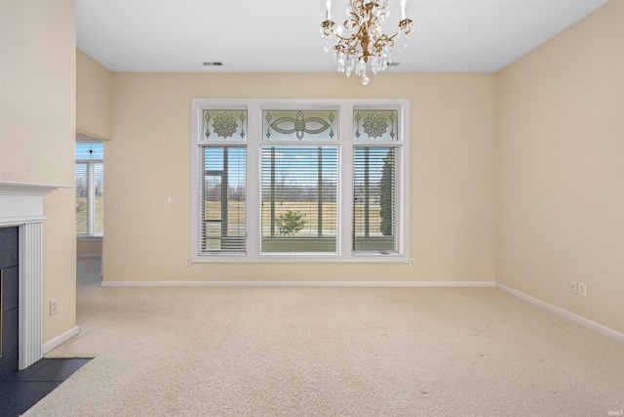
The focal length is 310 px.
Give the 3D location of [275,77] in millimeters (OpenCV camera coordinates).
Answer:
(-516, -1844, 4371)

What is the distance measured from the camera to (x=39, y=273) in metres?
2.33

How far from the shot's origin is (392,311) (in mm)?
3410

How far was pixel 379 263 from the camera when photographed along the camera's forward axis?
14.5ft

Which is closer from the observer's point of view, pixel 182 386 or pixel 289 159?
pixel 182 386

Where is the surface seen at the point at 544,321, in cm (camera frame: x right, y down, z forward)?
(237, 115, 315)

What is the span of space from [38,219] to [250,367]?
1.91 metres

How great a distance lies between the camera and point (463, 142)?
173 inches

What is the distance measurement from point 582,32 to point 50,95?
488cm

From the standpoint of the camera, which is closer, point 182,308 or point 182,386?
point 182,386

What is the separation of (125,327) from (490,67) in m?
5.34

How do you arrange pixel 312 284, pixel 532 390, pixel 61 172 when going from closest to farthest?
pixel 532 390
pixel 61 172
pixel 312 284

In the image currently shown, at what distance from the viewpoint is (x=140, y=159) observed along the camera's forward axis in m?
4.36

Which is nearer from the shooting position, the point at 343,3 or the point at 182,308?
the point at 343,3

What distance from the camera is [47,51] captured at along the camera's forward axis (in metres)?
2.43

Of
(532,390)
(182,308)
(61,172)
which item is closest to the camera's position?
(532,390)

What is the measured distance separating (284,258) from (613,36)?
4.17 m

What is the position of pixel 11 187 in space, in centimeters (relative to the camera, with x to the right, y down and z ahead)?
(-197, -14, 203)

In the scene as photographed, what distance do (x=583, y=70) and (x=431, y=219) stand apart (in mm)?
2253

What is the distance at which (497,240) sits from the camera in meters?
4.40

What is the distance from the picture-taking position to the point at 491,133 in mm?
4391

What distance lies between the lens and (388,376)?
2.13 m

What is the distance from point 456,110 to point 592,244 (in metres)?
2.32
